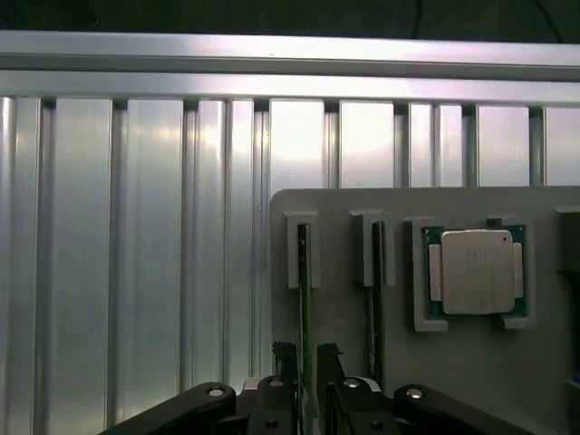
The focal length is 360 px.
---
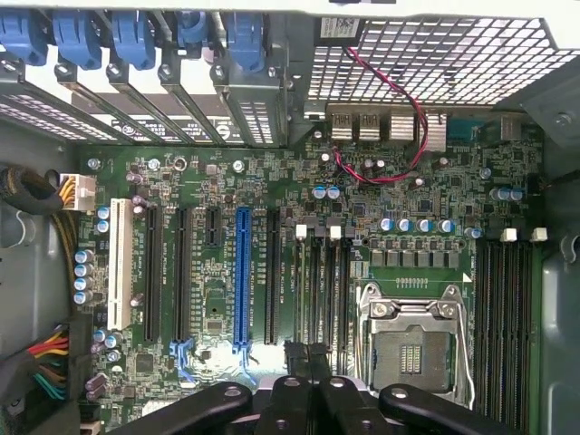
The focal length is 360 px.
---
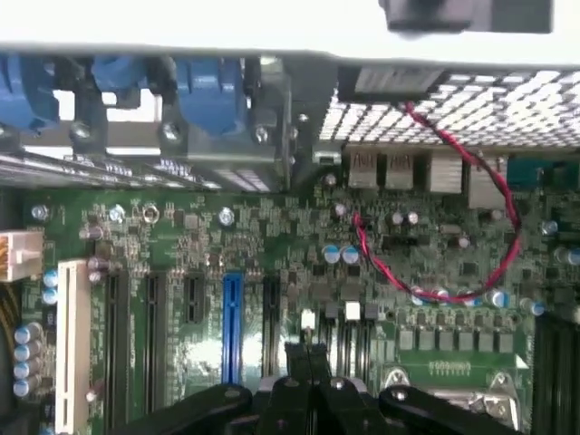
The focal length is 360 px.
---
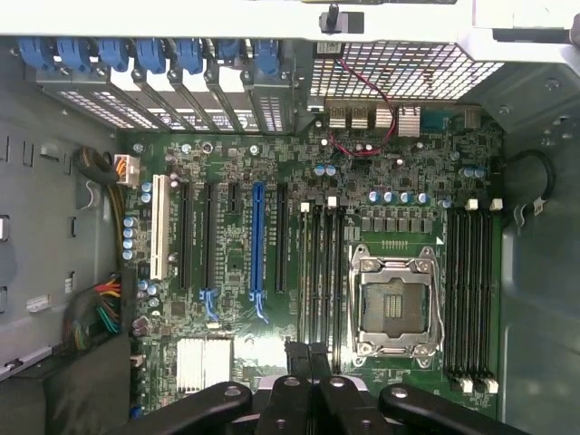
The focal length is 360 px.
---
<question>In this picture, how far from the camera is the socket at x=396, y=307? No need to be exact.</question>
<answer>~30 centimetres.</answer>
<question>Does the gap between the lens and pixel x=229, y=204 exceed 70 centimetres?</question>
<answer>No.</answer>
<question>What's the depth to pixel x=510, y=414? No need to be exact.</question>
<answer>~28 centimetres.</answer>
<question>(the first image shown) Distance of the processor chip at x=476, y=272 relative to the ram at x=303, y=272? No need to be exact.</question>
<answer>~9 centimetres.</answer>
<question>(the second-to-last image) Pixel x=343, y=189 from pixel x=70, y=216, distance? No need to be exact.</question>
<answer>~15 centimetres.</answer>
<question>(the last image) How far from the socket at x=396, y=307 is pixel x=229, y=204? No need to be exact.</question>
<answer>~16 centimetres.</answer>
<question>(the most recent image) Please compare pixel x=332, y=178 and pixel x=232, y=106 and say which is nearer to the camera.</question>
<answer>Pixel x=232, y=106.</answer>
